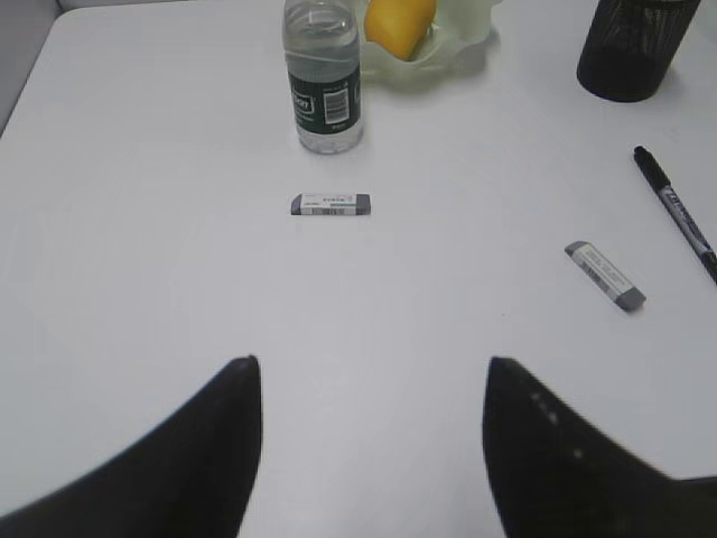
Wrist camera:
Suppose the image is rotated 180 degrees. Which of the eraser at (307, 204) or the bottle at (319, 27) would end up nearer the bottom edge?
the bottle
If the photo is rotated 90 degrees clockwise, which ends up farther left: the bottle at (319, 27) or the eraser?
the eraser
